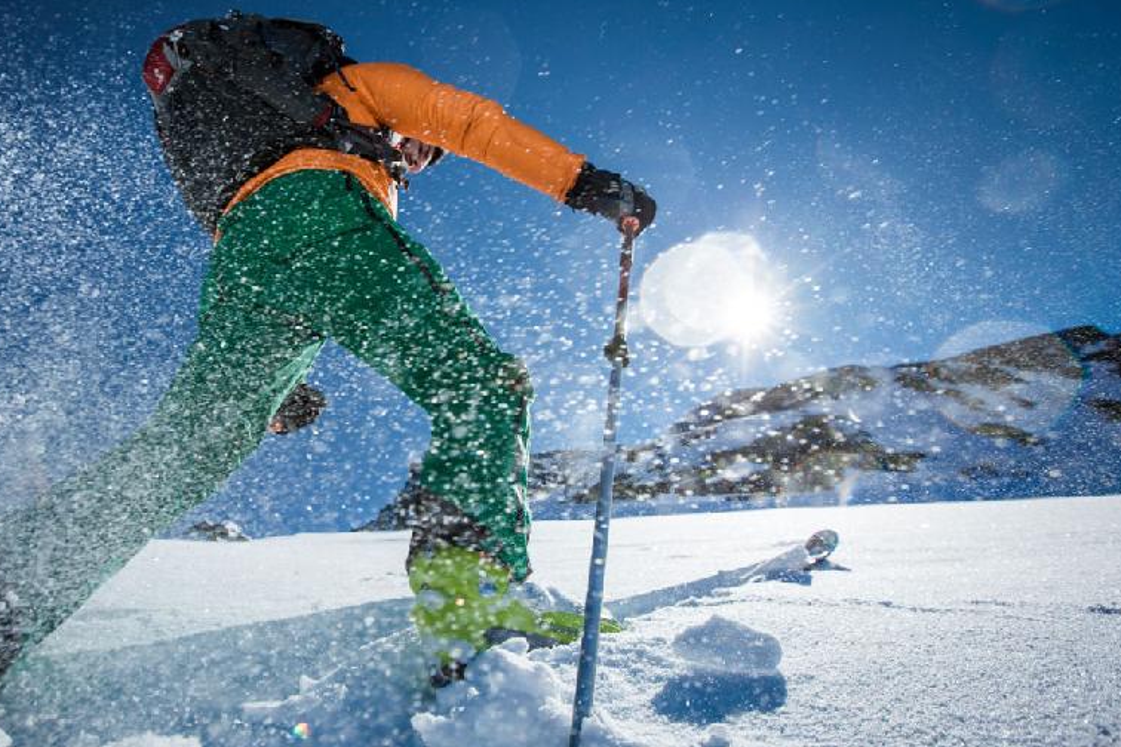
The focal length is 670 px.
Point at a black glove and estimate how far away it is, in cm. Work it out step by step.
Pixel: (610, 196)
Edges: (574, 183), (654, 214)
Apparent size = sqrt((654 - 574)**2 + (214 - 183)**2) = 86 px
True size ~ 17.1 cm
Distance = focal length * true size / apparent size = 670 * 17.1 / 86 = 133.2 cm
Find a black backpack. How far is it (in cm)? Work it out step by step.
Pixel: (246, 104)
Edges: (154, 107), (386, 131)
Apparent size = sqrt((386 - 154)**2 + (131 - 107)**2) = 233 px
True size ~ 41.7 cm
Distance = focal length * true size / apparent size = 670 * 41.7 / 233 = 119.9 cm
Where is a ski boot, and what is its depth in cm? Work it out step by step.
Pixel: (481, 609)
Edges: (414, 593), (617, 630)
Apparent size = sqrt((617 - 414)**2 + (630 - 593)**2) = 206 px
True size ~ 33.1 cm
Distance = focal length * true size / apparent size = 670 * 33.1 / 206 = 107.7 cm
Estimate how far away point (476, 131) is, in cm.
130.4
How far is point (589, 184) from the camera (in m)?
1.331
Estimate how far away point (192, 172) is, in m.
1.229
